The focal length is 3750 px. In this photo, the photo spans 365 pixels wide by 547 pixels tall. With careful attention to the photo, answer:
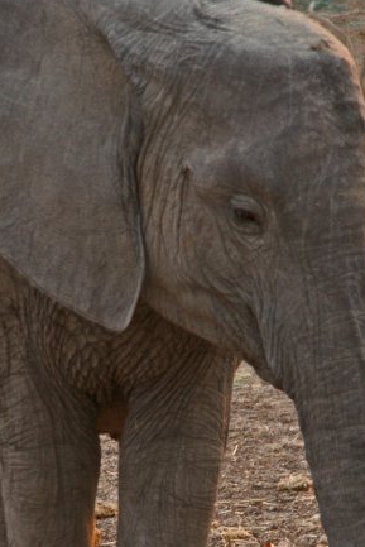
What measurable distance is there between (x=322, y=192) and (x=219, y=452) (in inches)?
75.1

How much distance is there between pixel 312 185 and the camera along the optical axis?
7434 mm

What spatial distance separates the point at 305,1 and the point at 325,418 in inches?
1049

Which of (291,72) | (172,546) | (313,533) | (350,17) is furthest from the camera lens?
(350,17)

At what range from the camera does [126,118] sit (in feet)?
26.8

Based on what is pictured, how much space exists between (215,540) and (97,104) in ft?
19.9

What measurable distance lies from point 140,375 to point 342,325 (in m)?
1.55

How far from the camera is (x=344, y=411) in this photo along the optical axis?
7.47m

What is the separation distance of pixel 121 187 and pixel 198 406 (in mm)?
1061

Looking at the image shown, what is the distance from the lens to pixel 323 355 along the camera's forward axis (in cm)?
744

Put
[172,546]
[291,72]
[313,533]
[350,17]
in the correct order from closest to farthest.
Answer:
1. [291,72]
2. [172,546]
3. [313,533]
4. [350,17]

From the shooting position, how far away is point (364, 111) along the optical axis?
7.67 meters

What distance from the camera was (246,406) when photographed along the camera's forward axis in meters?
17.8

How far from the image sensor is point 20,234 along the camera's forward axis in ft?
27.5

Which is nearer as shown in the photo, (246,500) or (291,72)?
(291,72)

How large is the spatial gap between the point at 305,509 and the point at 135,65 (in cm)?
684

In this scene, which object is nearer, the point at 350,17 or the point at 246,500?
the point at 246,500

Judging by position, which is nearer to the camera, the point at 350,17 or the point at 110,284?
the point at 110,284

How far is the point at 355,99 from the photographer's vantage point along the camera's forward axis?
7635 millimetres

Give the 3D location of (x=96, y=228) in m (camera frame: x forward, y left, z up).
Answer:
(8.18, 0.19, 0.10)

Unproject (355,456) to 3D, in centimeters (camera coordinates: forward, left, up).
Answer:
(752, -35, -37)

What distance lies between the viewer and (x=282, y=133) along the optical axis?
7492 millimetres

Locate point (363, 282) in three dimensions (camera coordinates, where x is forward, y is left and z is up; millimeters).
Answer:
(7472, -360, -18)
